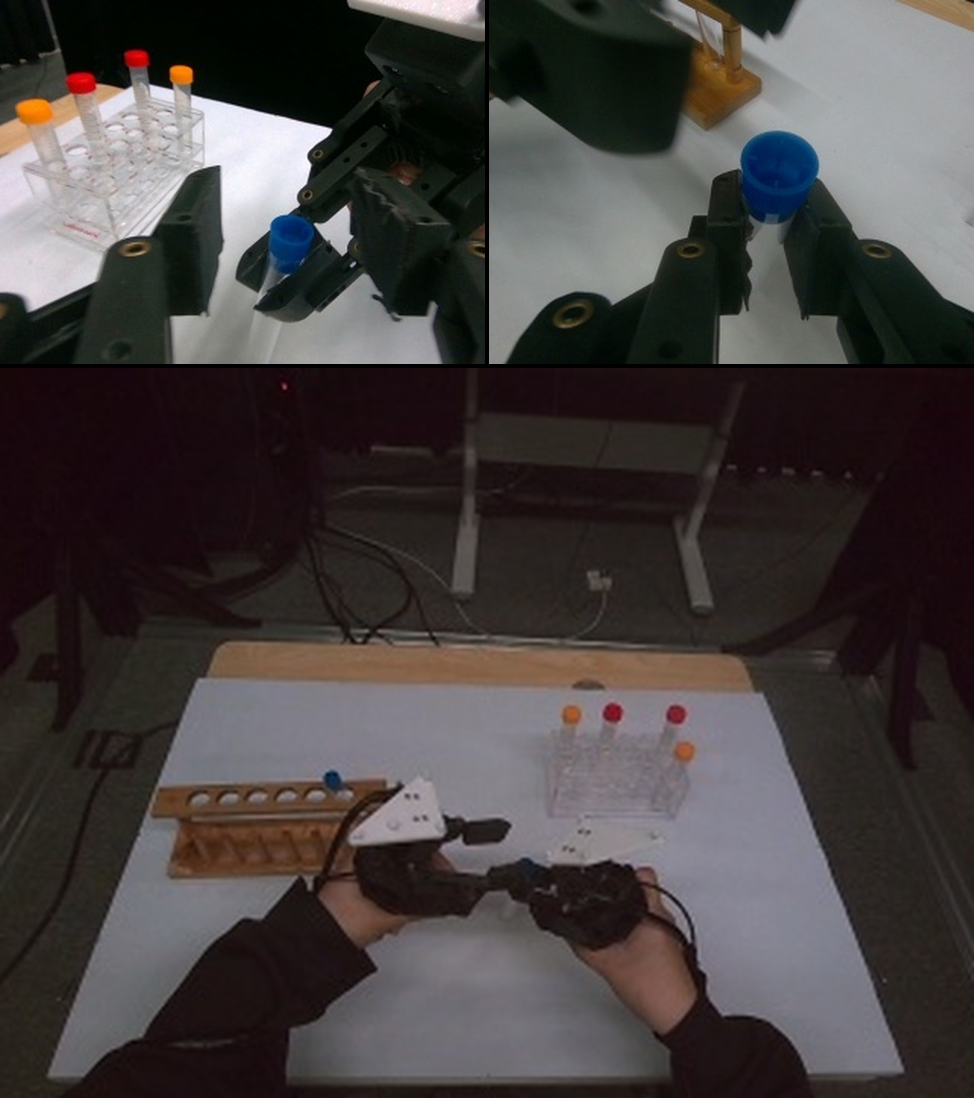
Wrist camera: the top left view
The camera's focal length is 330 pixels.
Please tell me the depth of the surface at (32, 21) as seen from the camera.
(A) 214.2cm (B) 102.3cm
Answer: (A) 214.2cm
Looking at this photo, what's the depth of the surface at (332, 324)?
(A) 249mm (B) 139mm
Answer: (A) 249mm
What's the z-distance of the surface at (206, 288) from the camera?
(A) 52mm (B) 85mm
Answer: (B) 85mm
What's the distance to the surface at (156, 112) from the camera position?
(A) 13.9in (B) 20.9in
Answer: (A) 13.9in
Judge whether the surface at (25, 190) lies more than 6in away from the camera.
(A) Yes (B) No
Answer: (A) Yes
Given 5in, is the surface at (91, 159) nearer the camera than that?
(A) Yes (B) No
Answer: (B) No
